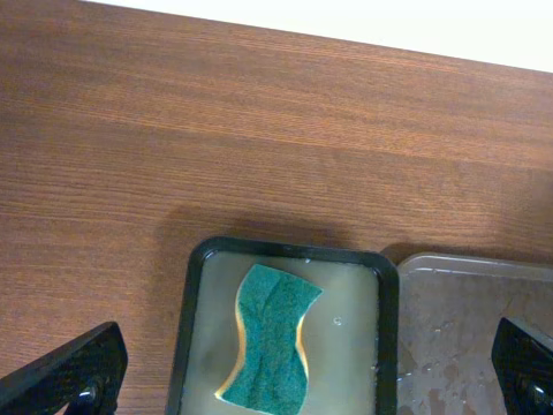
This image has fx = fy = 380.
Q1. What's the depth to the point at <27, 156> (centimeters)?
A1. 38.6 centimeters

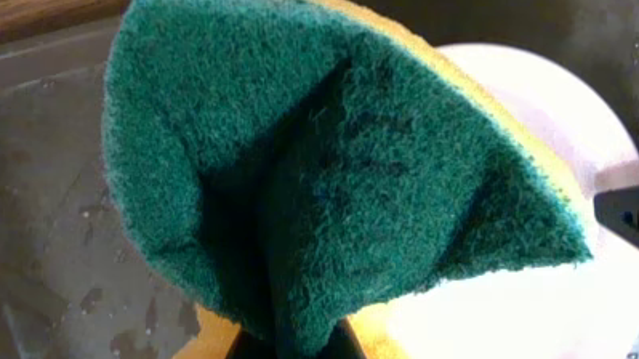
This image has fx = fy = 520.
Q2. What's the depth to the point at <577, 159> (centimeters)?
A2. 26.2 centimeters

